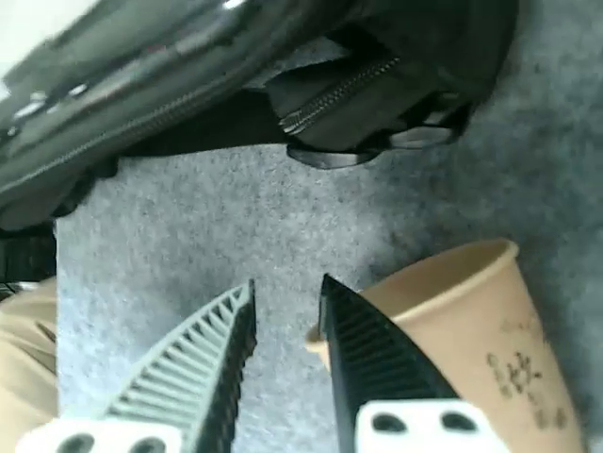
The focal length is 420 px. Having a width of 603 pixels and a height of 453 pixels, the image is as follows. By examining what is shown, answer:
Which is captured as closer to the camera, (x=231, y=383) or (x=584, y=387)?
(x=231, y=383)

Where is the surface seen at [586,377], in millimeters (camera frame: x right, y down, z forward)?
(109, 56, 161)

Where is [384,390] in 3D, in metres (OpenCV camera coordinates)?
(0.017, 0.033, 0.086)

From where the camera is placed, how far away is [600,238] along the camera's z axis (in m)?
0.155

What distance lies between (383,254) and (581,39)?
106mm

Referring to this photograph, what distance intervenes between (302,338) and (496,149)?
117mm

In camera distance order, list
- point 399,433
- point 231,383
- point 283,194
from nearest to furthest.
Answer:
point 399,433
point 231,383
point 283,194

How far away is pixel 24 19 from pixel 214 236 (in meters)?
0.175

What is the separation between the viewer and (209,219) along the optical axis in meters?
0.214

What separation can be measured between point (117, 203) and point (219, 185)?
6.5 centimetres

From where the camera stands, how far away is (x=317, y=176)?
7.51 inches

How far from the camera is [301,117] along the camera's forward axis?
13.8cm

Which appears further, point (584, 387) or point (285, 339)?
point (285, 339)

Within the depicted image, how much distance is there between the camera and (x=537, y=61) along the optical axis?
156 mm

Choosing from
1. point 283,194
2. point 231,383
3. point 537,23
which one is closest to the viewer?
point 231,383

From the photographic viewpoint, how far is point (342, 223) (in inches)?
7.44

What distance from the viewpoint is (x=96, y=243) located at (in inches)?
9.46

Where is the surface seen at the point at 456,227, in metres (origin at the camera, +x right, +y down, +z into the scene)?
(0.064, 0.000, 0.172)

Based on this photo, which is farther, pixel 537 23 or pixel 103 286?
pixel 103 286

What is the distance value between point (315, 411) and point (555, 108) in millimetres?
163

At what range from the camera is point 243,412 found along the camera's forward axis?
0.716 feet

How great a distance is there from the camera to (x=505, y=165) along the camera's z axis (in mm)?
164
